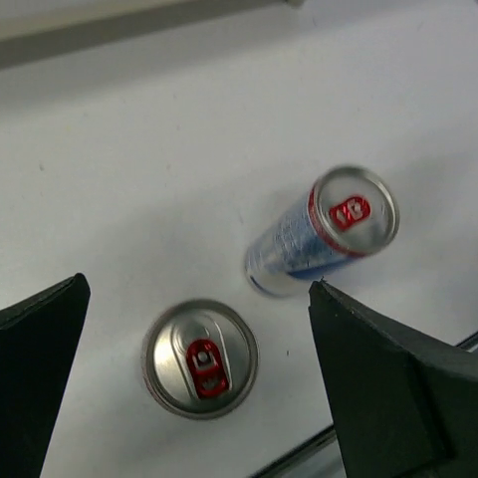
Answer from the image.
Edge to edge, the silver can near 344,221 spans 46 mm.
From the viewpoint of this photo, the silver can near 344,221 is 210 mm away.
